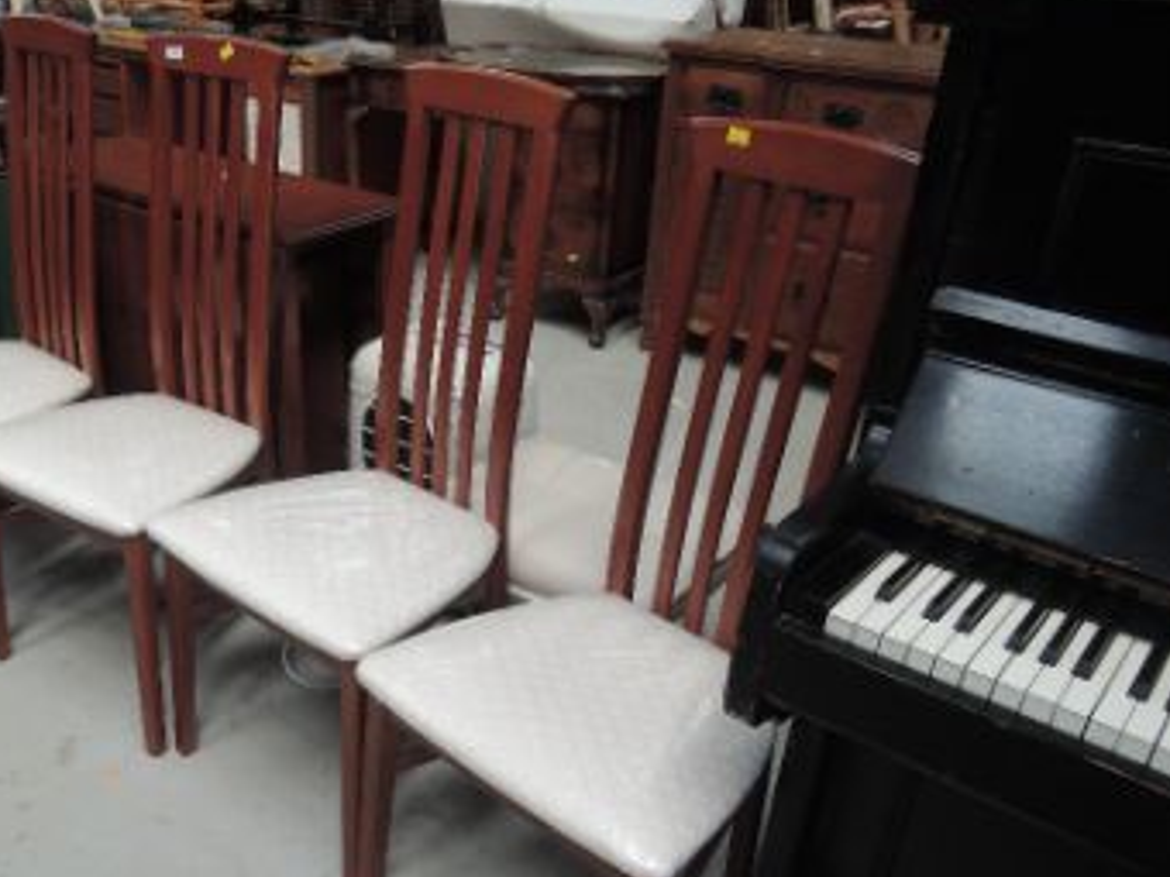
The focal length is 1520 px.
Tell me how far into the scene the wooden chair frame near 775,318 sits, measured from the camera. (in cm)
158.8 centimetres
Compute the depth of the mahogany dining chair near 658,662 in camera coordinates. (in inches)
63.4 inches
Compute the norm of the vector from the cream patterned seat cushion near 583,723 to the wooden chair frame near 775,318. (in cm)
46.9 centimetres
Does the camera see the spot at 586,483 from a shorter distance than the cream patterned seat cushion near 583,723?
no
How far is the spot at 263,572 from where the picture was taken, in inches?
69.2 inches
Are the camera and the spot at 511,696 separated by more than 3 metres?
no
